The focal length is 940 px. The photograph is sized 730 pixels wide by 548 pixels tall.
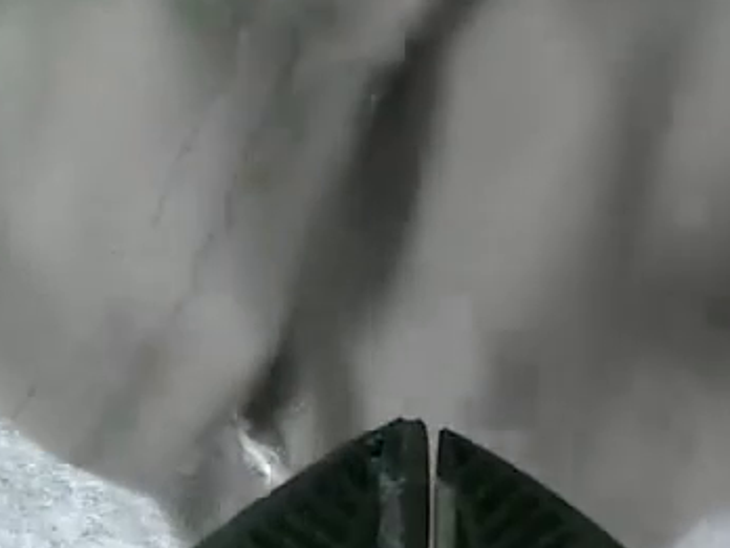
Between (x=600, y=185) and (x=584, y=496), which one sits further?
(x=584, y=496)

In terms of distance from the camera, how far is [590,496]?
0.582 feet

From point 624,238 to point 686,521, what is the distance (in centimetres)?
6.2

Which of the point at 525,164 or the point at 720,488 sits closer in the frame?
the point at 525,164

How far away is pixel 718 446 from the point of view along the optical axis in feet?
0.55

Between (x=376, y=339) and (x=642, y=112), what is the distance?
0.188 ft

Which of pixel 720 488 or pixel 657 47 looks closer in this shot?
pixel 657 47

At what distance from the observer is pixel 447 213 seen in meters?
0.15

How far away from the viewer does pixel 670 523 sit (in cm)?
17.7

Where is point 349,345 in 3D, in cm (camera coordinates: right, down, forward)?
(-0.3, 1.2, 16.1)

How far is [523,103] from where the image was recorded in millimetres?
146

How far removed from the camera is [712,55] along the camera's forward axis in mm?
137

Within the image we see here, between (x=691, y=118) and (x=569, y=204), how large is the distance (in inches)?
0.92

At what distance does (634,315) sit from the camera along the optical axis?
0.16 m

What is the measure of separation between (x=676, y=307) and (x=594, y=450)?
3.3cm

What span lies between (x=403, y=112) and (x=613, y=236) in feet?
0.13

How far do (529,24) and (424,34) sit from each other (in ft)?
0.05

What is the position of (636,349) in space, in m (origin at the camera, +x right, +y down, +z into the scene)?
(0.047, 0.013, 0.161)

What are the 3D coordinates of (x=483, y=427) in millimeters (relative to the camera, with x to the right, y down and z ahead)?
(21, 28, 171)

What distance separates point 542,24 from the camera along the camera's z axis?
0.460 feet

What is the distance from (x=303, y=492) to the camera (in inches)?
4.56
